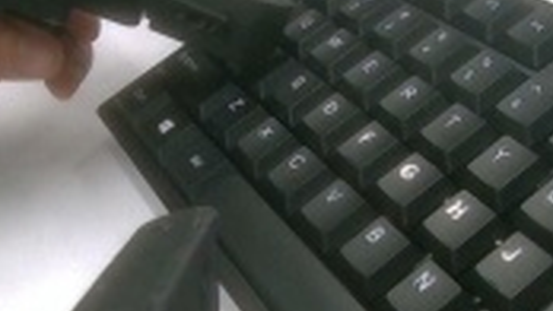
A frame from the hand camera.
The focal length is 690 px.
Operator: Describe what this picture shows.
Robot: A close, slightly blurry view of a black keyboard with white letters on a pale surface, with dark gripper jaws near its edge and someone's fingers at the top left.
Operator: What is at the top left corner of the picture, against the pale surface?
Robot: Someone's fingers
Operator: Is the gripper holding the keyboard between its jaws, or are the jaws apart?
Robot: The jaws are apart
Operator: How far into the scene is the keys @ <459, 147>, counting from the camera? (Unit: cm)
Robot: approximately 17.8 centimetres
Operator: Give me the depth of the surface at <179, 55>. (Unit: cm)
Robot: approximately 25.7 centimetres
